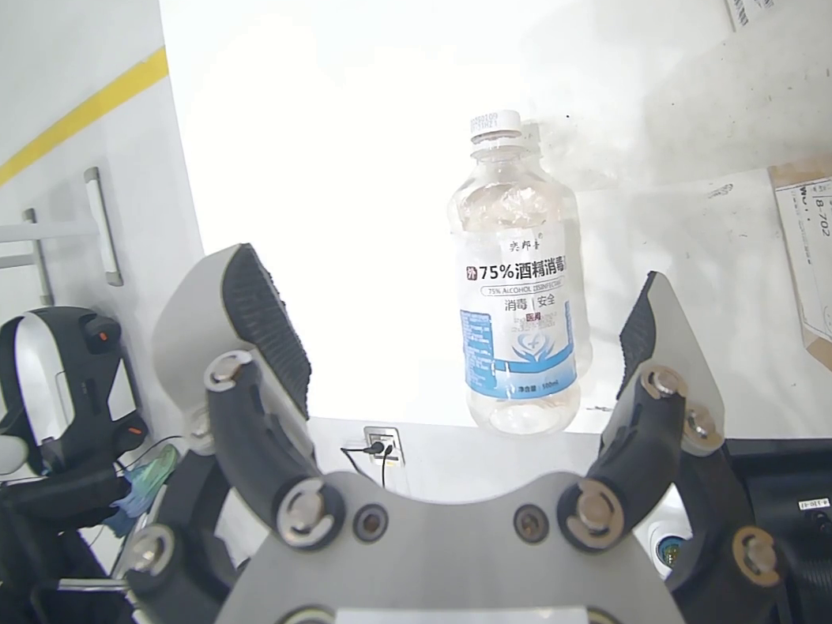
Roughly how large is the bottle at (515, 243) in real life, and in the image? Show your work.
Physical size ≈ 17.3 cm
Endpoints: (503, 110), (534, 433)
Apparent size = √((534 − 503)² + (433 − 110)²) = 324 px
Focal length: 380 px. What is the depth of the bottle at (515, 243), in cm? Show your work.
Depth = focal length × physical size ÷ apparent size = 380 × 17.3 ÷ 324 = 20.3 cm
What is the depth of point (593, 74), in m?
0.22
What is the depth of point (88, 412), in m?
1.27
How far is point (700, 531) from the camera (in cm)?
7.1
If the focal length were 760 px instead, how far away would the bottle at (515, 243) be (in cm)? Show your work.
Depth = focal length × physical size ÷ apparent size = 760 × 17.3 ÷ 324 = 40.6 cm
